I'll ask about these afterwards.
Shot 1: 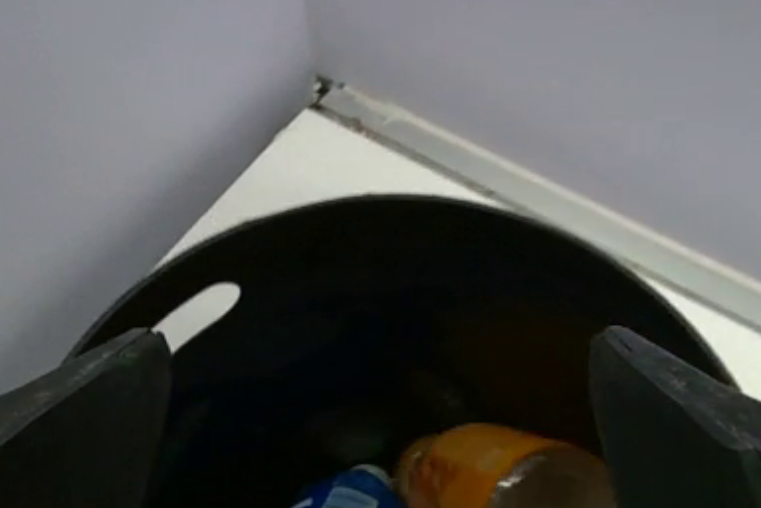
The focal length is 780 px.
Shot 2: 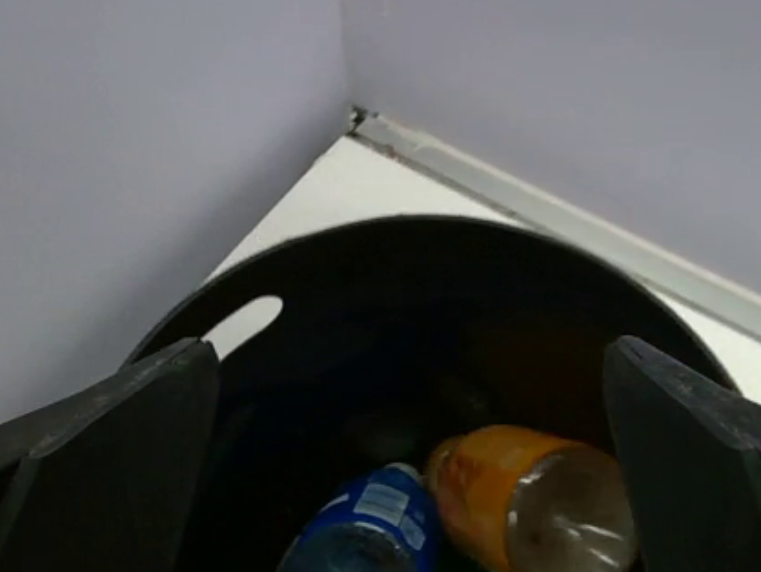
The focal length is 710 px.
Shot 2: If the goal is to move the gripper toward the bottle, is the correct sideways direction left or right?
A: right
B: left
A
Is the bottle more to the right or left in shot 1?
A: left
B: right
B
